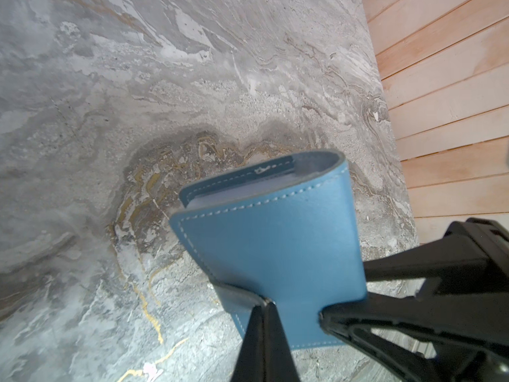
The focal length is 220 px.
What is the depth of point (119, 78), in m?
0.153
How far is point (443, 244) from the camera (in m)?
0.122
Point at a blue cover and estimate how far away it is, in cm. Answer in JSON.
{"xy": [271, 241], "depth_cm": 9.2}
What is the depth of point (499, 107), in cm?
41.3
